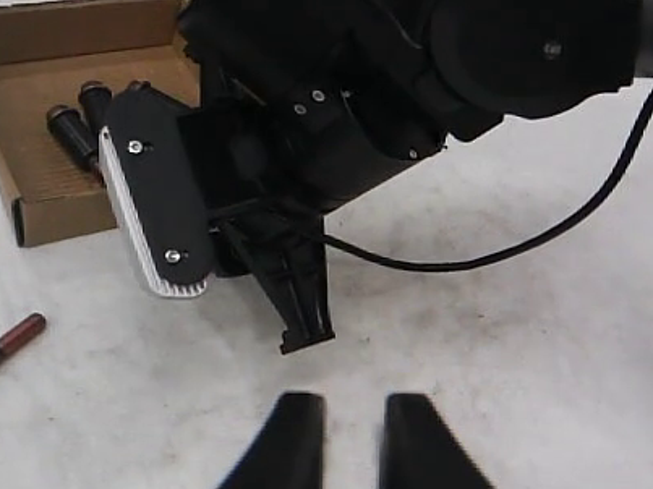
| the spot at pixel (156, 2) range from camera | 0.539m |
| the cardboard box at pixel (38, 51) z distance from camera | 0.523m |
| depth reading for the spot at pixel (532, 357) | 0.471m |
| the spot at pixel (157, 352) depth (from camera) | 0.420m |
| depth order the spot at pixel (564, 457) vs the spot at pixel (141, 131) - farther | the spot at pixel (564, 457) |
